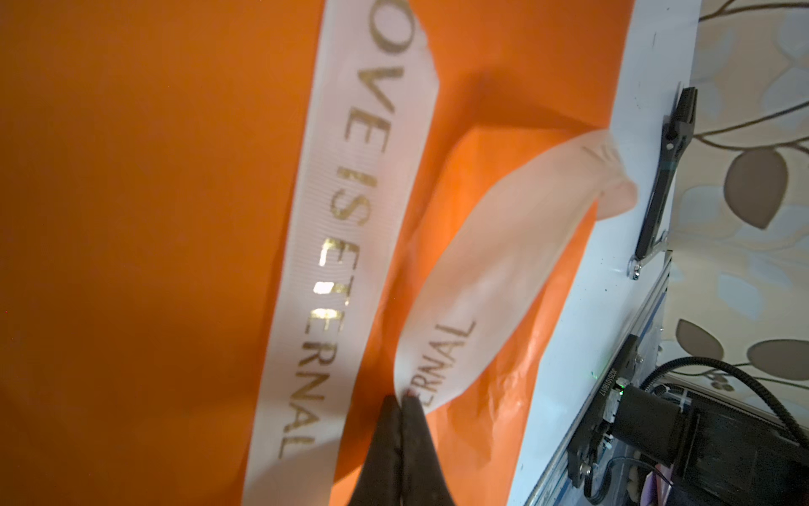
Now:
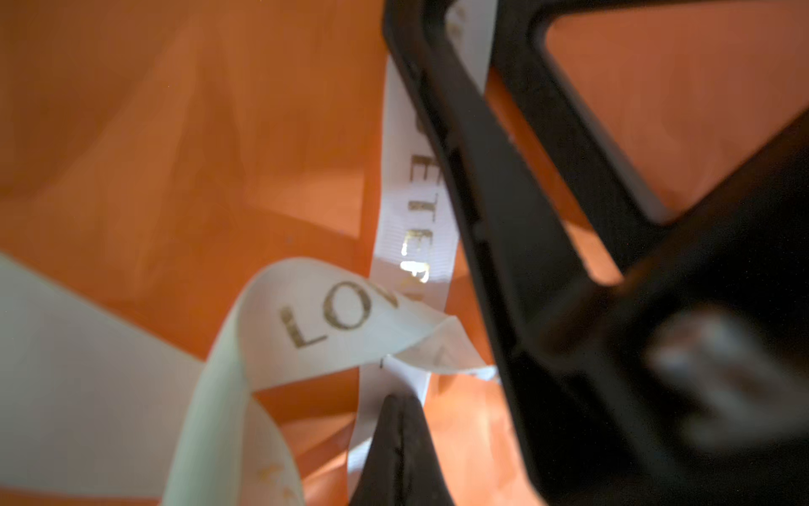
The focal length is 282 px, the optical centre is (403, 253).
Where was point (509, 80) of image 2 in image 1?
moved
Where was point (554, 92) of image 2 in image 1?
moved
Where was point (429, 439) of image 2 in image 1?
moved
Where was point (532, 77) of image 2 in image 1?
moved
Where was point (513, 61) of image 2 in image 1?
moved
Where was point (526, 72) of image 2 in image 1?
moved
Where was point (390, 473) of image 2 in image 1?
on the gripper
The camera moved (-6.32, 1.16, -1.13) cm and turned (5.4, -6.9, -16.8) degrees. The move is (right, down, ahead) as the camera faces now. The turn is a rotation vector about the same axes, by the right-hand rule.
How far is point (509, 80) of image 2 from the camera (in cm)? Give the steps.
Match in image 1: it moved, so can't triangulate
Estimated depth ≈ 7.3 cm
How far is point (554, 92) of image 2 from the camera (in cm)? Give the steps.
Match in image 1: it moved, so can't triangulate
Estimated depth ≈ 6.5 cm
